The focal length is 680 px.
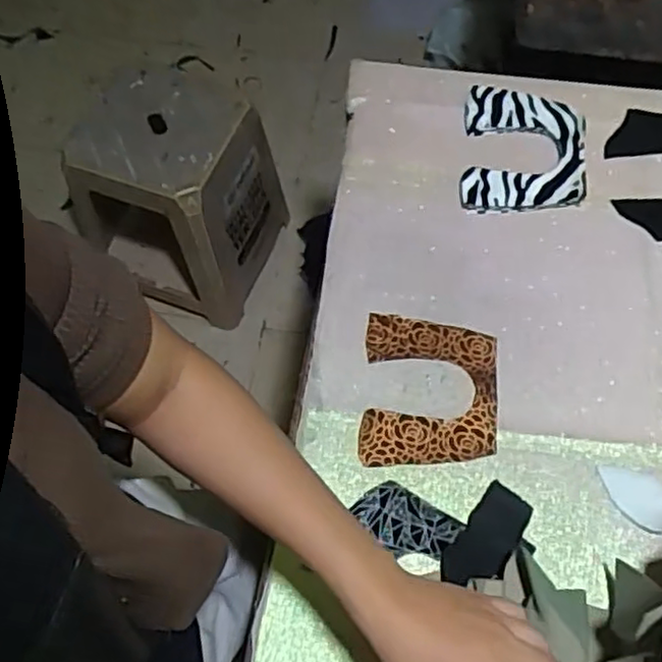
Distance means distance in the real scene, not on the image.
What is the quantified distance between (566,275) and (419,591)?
394mm

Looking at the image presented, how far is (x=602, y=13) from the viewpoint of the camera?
0.831 m

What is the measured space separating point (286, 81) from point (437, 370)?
4.275 feet

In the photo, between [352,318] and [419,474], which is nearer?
[419,474]

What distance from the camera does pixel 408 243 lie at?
0.710 metres

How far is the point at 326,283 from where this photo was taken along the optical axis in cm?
69.4

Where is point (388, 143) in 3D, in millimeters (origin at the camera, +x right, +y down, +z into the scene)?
(64, -209, 759)

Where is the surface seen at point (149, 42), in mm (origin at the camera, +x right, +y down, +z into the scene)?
(-501, -796, 1883)

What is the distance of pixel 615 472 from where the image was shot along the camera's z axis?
596 millimetres

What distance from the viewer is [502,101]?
0.762m

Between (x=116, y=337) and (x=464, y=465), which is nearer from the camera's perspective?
(x=116, y=337)

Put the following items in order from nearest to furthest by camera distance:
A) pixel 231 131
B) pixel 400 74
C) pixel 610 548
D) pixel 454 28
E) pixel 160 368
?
pixel 160 368
pixel 610 548
pixel 400 74
pixel 231 131
pixel 454 28

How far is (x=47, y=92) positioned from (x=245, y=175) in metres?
0.711

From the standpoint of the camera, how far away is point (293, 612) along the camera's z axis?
54.7 cm

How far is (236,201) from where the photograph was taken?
1288 mm

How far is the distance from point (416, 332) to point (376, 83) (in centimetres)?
31.8

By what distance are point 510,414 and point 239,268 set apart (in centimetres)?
88.4

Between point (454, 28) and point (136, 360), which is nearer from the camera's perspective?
point (136, 360)

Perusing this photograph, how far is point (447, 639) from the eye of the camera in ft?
1.313

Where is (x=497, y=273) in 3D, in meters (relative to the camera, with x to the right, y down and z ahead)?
(0.169, -0.058, 0.694)

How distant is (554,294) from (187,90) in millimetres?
818

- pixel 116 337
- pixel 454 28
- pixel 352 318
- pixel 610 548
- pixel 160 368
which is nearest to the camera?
pixel 116 337

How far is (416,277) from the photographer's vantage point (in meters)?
0.688
